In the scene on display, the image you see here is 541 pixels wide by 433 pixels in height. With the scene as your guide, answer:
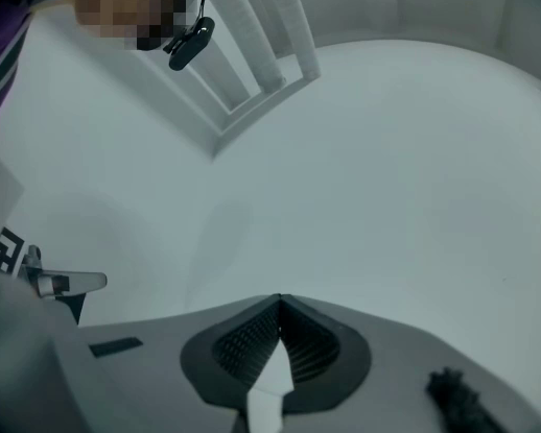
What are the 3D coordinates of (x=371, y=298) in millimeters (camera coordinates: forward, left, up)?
(283, -217, -182)

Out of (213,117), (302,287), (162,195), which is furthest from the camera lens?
(213,117)

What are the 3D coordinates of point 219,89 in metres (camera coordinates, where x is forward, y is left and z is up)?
(0.702, 0.286, 0.688)

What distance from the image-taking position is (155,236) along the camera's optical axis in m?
0.480

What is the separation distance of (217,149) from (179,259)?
0.529m

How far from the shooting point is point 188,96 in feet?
1.799

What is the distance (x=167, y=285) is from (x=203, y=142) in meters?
0.610

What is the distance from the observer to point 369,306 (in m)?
0.280

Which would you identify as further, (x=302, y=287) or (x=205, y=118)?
(x=205, y=118)

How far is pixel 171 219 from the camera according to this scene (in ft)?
1.774

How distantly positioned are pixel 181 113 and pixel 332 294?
817 mm

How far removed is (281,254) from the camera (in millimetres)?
425

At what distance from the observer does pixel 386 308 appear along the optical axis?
25.9 cm

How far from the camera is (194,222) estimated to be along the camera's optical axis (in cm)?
62.1

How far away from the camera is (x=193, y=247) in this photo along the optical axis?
61.3 centimetres

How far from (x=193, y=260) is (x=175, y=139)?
0.480 metres

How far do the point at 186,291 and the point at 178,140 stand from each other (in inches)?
23.49

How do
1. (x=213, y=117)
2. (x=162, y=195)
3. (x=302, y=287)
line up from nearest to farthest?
1. (x=302, y=287)
2. (x=162, y=195)
3. (x=213, y=117)

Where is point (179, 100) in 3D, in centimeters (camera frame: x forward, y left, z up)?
(51.4, 38.2, 47.0)

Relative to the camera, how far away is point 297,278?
383mm

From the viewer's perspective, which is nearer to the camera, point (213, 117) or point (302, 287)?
point (302, 287)

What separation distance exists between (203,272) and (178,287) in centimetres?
12.4
